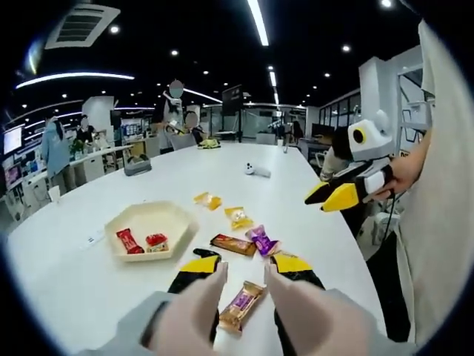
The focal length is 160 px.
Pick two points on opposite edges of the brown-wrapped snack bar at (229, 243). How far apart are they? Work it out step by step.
Actual span ≈ 8.3 cm
Edge pixels: (212, 239), (255, 250)
Span in pixels = sqrt((255 - 212)^2 + (250 - 239)^2) = 44 px
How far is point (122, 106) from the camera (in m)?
3.946
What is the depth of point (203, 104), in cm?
560.6
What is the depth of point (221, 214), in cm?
39.5
